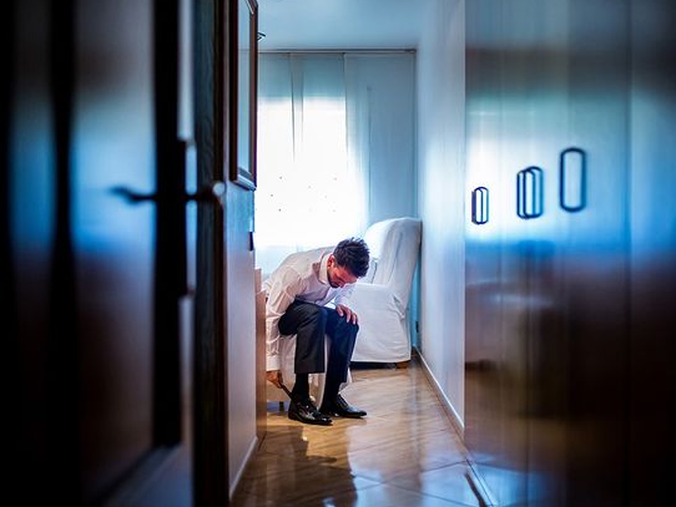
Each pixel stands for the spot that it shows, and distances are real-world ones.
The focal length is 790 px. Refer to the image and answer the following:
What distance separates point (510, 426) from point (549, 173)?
74 cm

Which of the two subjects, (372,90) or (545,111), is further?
(372,90)

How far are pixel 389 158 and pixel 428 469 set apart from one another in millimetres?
3713

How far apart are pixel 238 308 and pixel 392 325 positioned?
2638 millimetres

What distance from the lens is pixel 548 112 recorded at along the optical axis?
1693 millimetres

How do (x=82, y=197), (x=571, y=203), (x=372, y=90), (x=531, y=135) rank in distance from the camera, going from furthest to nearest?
(x=372, y=90) → (x=531, y=135) → (x=571, y=203) → (x=82, y=197)

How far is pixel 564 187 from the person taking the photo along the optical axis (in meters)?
1.58

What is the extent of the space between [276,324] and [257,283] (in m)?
0.42

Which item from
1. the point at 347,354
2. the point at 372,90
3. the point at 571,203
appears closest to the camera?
the point at 571,203

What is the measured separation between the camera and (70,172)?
706mm

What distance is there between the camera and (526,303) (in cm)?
190

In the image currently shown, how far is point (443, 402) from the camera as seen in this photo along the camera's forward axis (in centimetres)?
404

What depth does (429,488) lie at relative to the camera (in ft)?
8.76

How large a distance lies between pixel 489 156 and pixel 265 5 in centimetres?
297

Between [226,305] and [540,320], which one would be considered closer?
[540,320]

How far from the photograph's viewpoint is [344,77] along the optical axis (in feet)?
20.5

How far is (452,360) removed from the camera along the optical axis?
3779 millimetres

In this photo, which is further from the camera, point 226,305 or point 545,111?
point 226,305

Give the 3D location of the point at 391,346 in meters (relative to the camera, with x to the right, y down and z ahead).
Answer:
(0.36, 0.63, 5.28)

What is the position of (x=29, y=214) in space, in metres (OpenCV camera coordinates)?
(-0.24, -0.03, 0.62)

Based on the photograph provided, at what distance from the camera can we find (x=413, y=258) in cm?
546

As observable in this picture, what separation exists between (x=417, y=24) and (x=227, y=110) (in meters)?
3.44

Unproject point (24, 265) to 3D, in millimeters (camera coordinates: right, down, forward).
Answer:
(-245, 10, 615)
